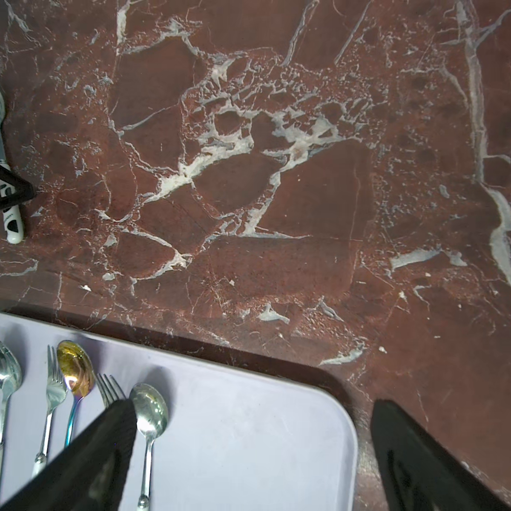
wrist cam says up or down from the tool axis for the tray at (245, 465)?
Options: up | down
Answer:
down
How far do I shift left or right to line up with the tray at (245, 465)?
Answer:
left: 0.005 metres
